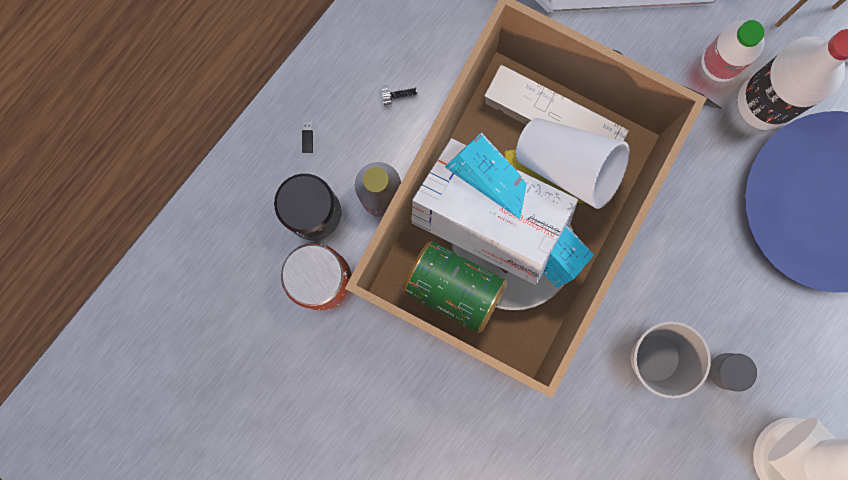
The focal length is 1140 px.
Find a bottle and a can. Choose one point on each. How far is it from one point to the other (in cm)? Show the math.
Bottle: pixel (377, 187), depth ≈ 134.6 cm
Can: pixel (454, 286), depth ≈ 136.4 cm
Gap in the image plane ≈ 14.9 cm
Depth gap = 136.4 − 134.6 = 1.8 cm
Distance = √(gap in the image plane² + depth gap²) = √(14.9² + 1.8²) = 15.0 cm
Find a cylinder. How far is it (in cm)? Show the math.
Position in the image: (733, 372)
Opposite edges: (709, 372), (756, 372)
Size in pixels = 756 − 709 = 47 px
Physical size ≈ 5.8 cm
Distance from the camera = focal length × physical size ÷ size in pixels = 1140 × 5.8 ÷ 47 = 140.7 cm
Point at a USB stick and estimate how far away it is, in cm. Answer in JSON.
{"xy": [307, 137], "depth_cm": 150.6}
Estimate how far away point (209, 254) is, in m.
1.502
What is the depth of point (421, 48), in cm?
152.2
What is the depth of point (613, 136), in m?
1.408
